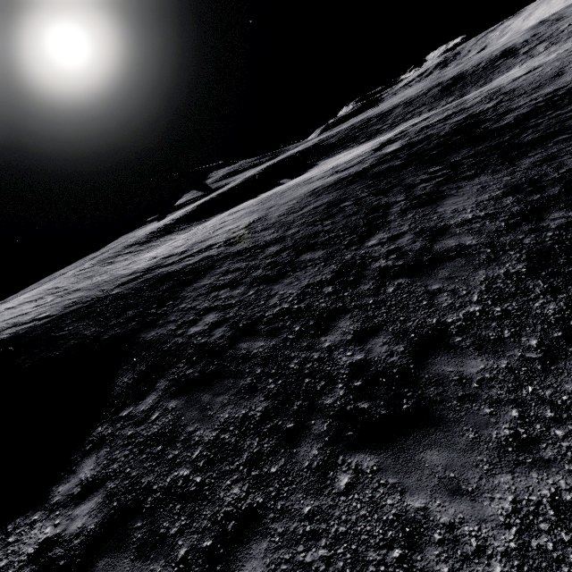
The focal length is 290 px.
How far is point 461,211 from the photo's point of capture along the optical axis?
8.50 m

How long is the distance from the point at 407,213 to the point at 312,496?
8.75 m

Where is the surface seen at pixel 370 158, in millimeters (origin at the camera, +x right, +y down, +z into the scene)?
(5366, -8092, 18172)

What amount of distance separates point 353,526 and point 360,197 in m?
11.8

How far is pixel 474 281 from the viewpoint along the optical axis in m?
5.88

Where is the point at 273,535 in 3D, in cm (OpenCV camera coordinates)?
(-16, 312, 357)

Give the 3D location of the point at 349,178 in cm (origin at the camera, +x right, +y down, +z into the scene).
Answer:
(355, -598, 1589)

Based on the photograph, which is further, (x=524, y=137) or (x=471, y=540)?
(x=524, y=137)

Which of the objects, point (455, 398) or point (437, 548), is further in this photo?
point (455, 398)

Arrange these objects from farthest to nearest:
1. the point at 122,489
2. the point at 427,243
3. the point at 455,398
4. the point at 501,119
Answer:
the point at 501,119 → the point at 427,243 → the point at 122,489 → the point at 455,398

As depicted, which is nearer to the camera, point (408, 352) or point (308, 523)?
point (308, 523)

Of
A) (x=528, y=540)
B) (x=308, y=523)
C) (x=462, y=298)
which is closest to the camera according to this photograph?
(x=528, y=540)

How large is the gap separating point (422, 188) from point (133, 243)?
23.4m

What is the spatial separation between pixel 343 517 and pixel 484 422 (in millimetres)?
2170

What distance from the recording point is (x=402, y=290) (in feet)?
21.1

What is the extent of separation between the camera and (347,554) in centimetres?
318

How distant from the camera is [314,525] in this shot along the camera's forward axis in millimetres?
3498

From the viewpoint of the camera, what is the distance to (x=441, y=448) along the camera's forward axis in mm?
3672

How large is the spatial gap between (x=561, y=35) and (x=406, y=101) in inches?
700

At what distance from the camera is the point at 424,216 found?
357 inches

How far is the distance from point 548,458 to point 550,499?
42 centimetres

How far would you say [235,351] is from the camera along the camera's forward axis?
21.9 ft

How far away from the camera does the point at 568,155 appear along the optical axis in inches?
352
